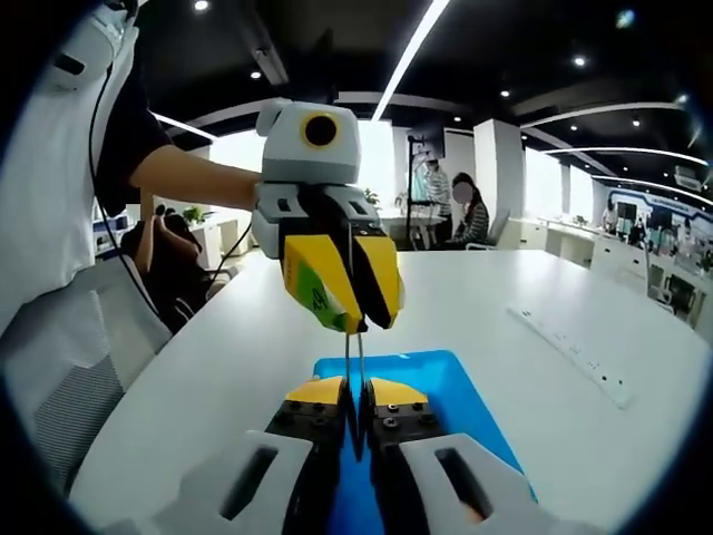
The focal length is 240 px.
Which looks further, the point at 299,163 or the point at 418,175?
the point at 418,175

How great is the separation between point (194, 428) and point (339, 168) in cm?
26.7

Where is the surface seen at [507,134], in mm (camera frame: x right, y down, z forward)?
(2578, -2419, 2923)

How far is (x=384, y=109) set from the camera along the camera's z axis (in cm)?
344.0

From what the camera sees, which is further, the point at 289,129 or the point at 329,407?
the point at 289,129

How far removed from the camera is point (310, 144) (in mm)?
148

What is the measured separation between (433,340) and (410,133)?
2005mm

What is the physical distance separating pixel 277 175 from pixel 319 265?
0.10 meters

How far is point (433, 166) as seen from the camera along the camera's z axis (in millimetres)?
1827

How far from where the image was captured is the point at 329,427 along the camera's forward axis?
66mm

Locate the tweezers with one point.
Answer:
[360,350]

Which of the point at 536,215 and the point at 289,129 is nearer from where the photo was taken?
the point at 289,129

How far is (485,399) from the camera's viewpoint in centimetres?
18.7

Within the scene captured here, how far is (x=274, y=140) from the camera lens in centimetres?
14.1

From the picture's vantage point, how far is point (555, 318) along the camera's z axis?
309 mm

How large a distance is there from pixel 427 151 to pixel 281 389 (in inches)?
77.14

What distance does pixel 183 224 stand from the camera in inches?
39.28

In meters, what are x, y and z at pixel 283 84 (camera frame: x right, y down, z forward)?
(-1.128, -2.866, 2.552)
